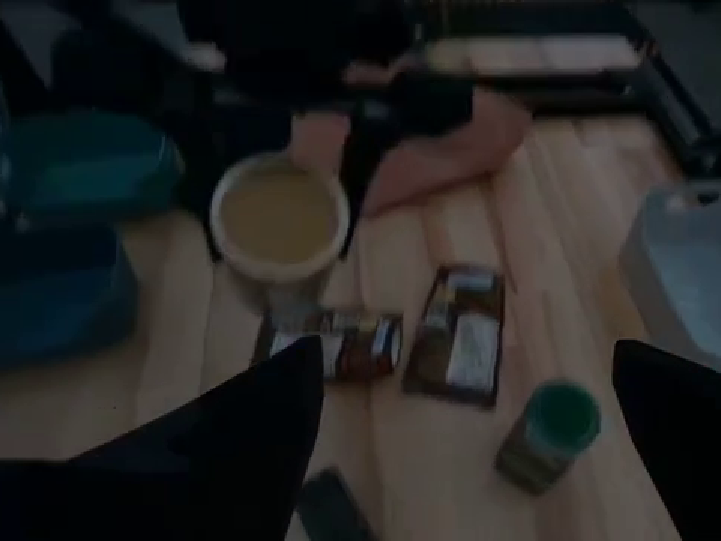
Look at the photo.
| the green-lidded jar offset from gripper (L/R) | right 0.06m |
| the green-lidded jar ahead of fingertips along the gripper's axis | 0.14m |
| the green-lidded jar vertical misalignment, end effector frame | down 0.13m |
